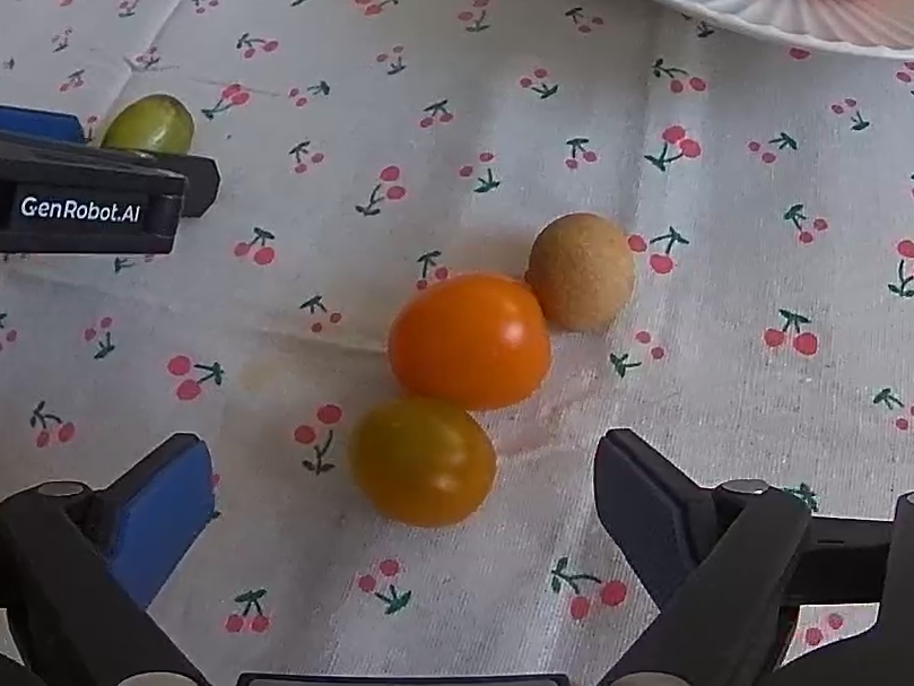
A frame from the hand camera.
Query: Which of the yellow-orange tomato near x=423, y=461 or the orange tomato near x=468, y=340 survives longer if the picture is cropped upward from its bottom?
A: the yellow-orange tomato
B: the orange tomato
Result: B
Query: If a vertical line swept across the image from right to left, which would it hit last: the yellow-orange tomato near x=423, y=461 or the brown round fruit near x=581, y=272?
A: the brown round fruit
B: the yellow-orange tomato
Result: B
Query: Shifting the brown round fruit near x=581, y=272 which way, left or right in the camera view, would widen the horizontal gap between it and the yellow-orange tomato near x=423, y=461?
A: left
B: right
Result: B
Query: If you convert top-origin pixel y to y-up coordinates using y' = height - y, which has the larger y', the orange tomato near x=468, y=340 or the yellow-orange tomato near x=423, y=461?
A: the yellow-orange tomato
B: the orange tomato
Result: B
